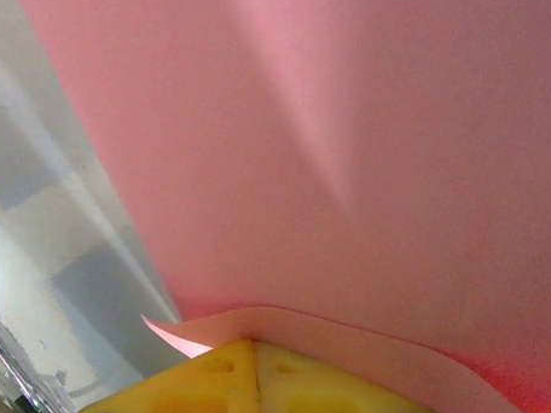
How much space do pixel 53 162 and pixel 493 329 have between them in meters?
0.099

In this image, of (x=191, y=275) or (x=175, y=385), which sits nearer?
(x=175, y=385)

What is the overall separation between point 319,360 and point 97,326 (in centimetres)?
11.1

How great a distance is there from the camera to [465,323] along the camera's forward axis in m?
0.066

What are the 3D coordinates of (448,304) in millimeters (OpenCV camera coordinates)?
(24, 13, 66)

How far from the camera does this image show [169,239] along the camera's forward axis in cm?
9.8

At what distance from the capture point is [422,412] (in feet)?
0.221

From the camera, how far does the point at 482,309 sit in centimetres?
6.3

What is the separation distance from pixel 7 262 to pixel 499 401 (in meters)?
0.199

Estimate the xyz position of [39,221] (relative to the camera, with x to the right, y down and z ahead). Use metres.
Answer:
(-0.073, 0.005, 0.143)

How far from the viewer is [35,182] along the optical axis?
127 mm

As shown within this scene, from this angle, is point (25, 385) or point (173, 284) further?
point (25, 385)

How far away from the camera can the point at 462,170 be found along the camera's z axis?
5.5 centimetres

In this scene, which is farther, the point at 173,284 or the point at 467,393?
the point at 173,284

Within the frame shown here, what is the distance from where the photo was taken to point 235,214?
8.3 cm

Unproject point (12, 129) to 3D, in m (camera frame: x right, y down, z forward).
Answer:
(-0.067, -0.020, 0.117)

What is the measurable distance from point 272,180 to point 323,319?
2.5 centimetres

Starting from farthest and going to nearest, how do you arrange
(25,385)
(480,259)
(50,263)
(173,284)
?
(25,385), (50,263), (173,284), (480,259)

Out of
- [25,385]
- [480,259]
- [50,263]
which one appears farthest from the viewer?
[25,385]

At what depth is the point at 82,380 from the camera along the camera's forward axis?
0.234 metres

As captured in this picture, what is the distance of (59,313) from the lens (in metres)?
0.191

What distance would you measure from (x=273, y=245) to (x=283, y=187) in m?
0.012
